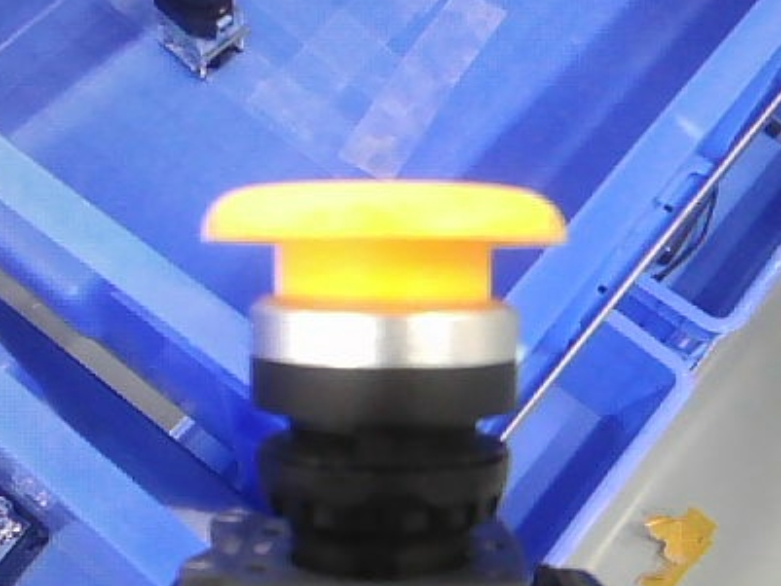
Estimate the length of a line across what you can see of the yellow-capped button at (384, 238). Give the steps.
True size ≈ 1.3 cm
Edge pixels: (384, 182), (384, 310)
Apparent size = 310 − 182 = 128 px
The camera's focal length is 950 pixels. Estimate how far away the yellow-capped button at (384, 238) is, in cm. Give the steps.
Distance = focal length × true size / apparent size = 950 × 1.3 / 128 = 9.6 cm
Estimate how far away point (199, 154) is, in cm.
46.3
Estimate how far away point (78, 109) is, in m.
0.460
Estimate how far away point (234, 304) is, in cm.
43.7
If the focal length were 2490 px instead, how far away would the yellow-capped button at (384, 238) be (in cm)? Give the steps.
Distance = focal length × true size / apparent size = 2490 × 1.3 / 128 = 25.3 cm
